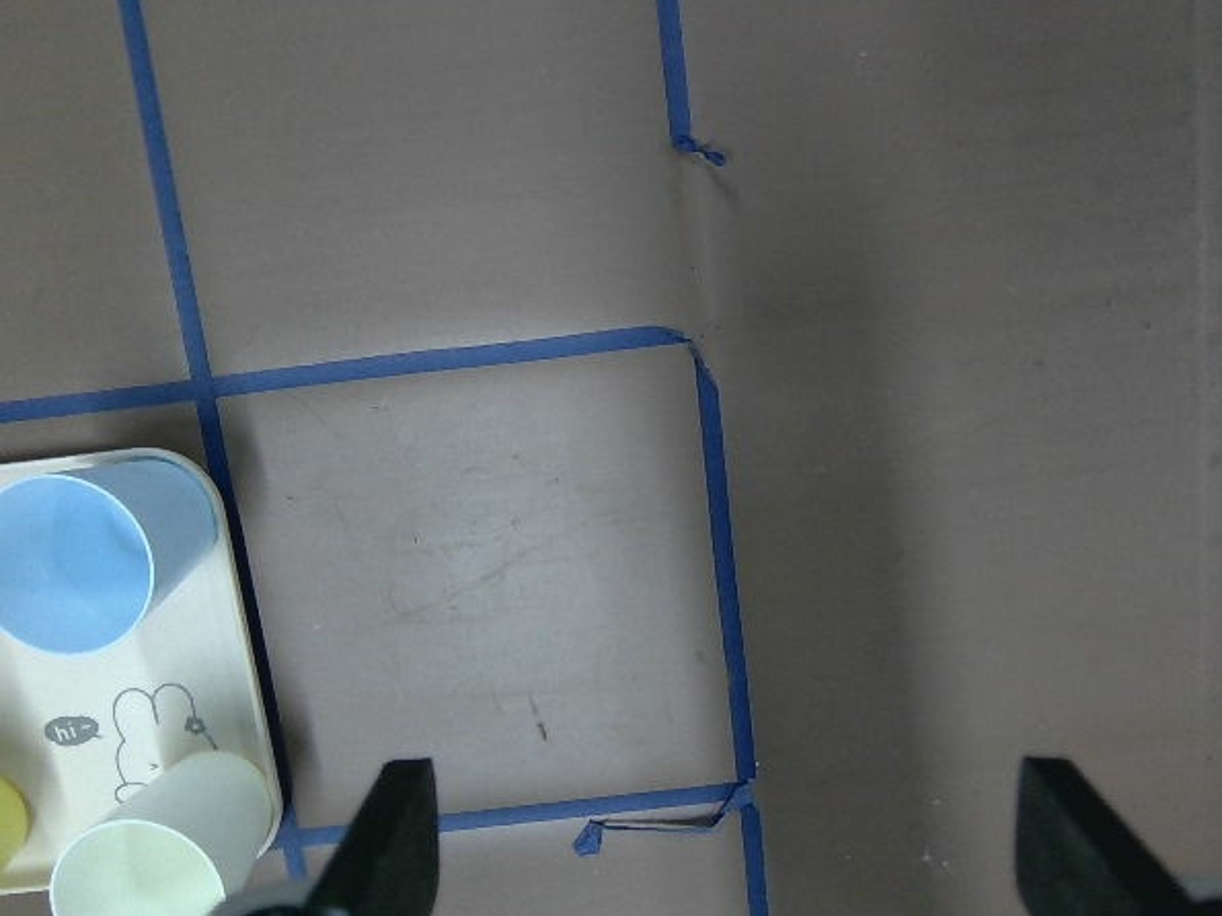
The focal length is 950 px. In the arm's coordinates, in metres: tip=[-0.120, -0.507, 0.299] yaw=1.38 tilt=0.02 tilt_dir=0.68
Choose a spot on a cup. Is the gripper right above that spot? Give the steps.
Cup: at (103, 539)
Spot straight below the gripper: (683, 474)
Error right in the image ≈ -0.279 m
Error up in the image ≈ -0.024 m
Image right, in the arm's axes = (cos(yaw), sin(yaw)) = (cos(1.38), sin(1.38)) = (0.190, 0.982)
Image up, in the arm's axes = (-sin(yaw), cos(yaw)) = (-0.982, 0.190)
Move = error right * image right + error up * image up = -0.279 * (0.190, 0.982) + (-0.024) * (-0.982, 0.190) = (-0.029, -0.279) m
Goal = tip + move = (-0.120, -0.507) + (-0.029, -0.279) = (-0.149, -0.786) m
Distance to move = sqrt((-0.029)^2 + (-0.279)^2) = 0.281 m
Lined up (within 0.02 m)? 0.281 >= 0.02, so no
